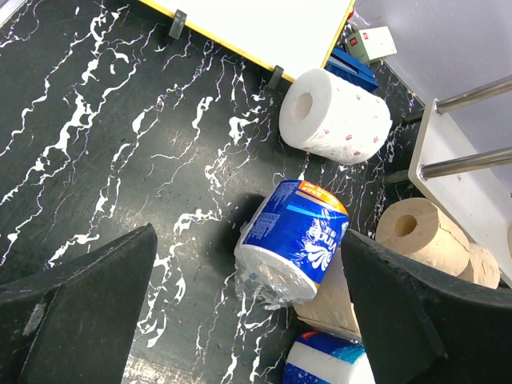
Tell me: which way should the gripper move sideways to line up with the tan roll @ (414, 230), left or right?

Right.

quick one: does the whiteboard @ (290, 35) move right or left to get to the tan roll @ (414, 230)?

Right.

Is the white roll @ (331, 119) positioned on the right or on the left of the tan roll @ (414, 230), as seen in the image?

Left.

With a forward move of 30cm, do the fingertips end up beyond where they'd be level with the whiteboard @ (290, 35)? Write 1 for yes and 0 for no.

0

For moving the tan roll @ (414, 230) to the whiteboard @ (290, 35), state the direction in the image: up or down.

Up.

